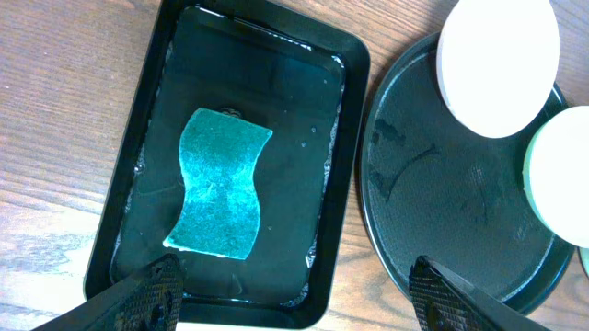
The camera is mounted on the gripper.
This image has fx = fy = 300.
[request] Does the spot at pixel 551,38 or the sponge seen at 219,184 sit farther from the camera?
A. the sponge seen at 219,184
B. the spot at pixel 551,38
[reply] B.
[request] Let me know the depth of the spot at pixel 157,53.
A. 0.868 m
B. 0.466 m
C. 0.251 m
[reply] C.
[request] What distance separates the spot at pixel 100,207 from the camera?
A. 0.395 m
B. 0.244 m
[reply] B.
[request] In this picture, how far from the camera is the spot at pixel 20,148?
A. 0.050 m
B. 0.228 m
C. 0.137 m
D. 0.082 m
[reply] B.
